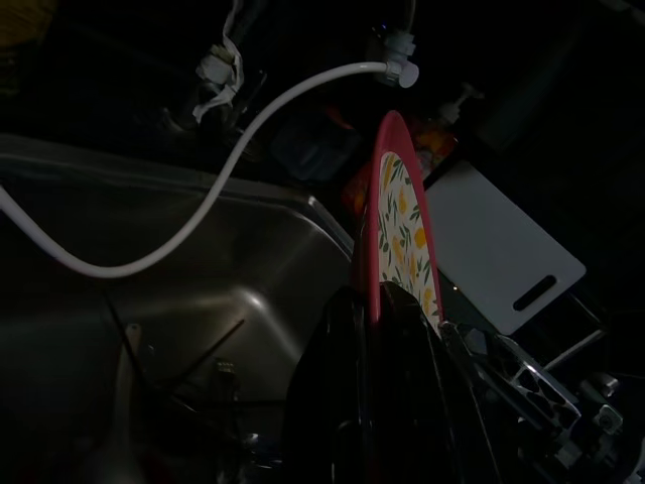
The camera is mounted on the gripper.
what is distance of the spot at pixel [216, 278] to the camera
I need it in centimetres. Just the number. 60.1
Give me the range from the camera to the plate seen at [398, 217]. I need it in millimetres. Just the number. 199
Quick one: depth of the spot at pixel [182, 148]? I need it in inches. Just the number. 17.7
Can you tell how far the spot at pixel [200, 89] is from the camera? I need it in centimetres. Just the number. 43.0
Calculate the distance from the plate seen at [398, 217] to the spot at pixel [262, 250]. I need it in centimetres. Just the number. 44.6
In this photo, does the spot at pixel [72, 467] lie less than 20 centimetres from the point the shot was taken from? No.
